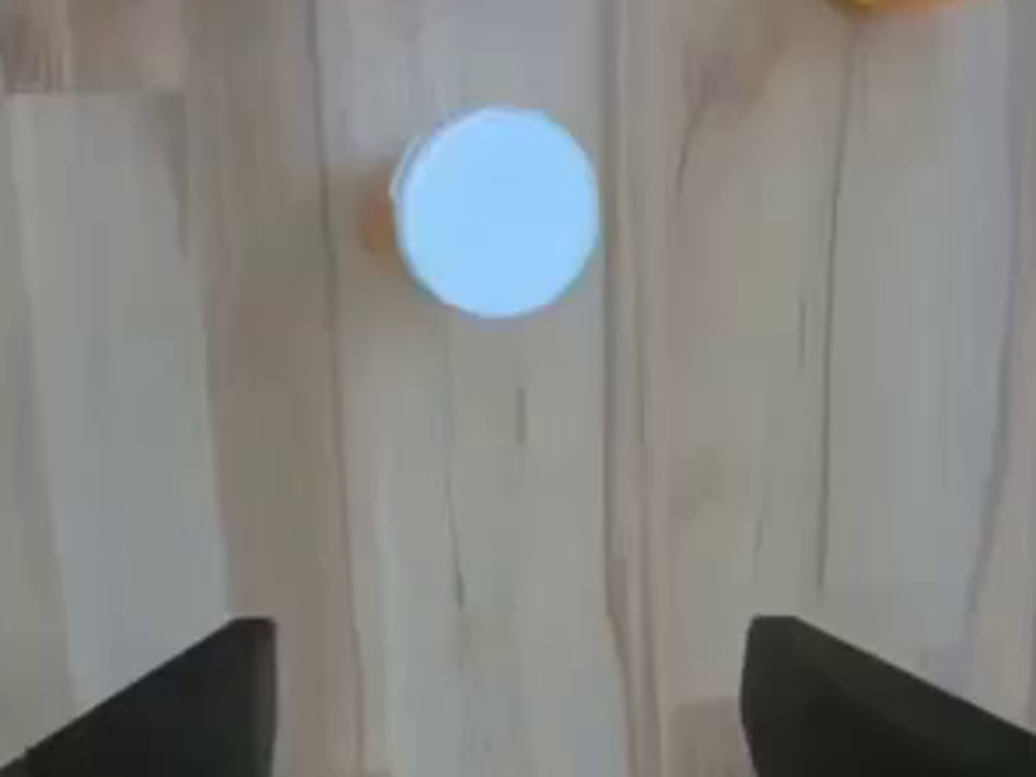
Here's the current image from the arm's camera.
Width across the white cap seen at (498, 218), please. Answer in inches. Around 2 inches
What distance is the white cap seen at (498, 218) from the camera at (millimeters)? Around 244 millimeters
